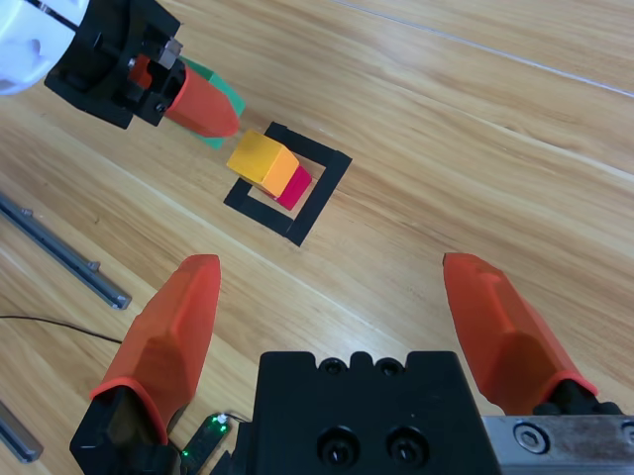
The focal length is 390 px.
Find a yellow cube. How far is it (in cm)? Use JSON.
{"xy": [261, 160], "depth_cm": 32.2}
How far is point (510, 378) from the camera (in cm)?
10.7
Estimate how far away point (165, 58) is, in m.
0.197
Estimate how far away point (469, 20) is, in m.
0.382
